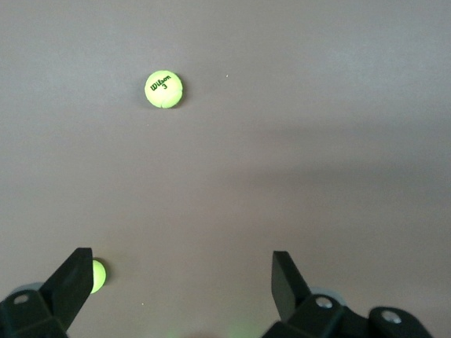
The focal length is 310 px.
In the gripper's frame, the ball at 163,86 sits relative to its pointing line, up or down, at 0.15 m up.
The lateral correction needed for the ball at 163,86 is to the left.
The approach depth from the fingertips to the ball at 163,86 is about 0.39 m.
